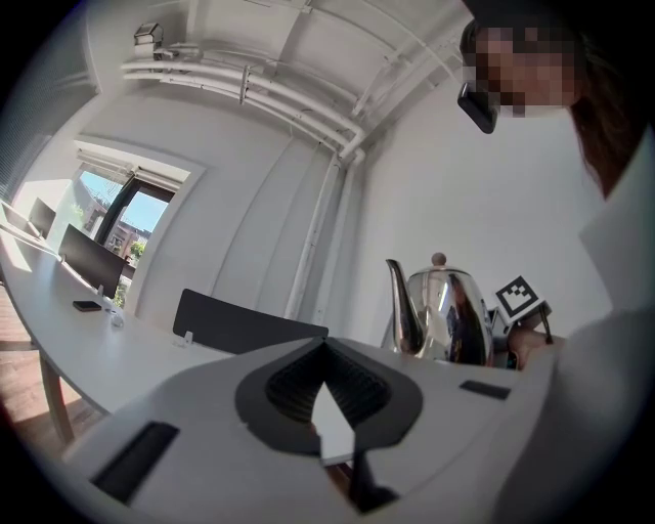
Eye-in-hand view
**Question:** Give me the difference in range between the spot at pixel (398, 176) and the spot at pixel (469, 259), the first being farther.
**Answer:** It's 666 millimeters deeper.

**Question:** how far is it the spot at pixel (356, 272) to the spot at pixel (342, 178)
**Answer:** Around 1097 millimeters.

**Question:** How far is the spot at pixel (342, 178) from me, looking through this camera?
**Answer:** Close to 1632 millimeters.

**Question:** What's the camera depth reading for the spot at pixel (267, 215)?
**Answer:** Around 1136 millimeters.

